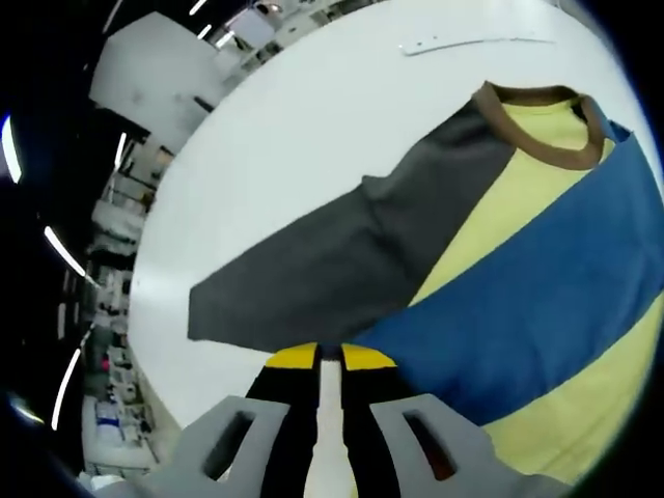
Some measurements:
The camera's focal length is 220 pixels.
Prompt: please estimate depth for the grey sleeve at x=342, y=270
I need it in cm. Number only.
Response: 16.1

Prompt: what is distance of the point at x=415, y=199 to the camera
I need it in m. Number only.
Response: 0.141

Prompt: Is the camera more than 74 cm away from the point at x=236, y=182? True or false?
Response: False.

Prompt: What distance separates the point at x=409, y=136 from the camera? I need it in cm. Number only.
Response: 16.8

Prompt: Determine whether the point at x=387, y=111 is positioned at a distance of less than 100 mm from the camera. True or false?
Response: False.

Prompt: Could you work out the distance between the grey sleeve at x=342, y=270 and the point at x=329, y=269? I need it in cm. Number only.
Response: 1.2

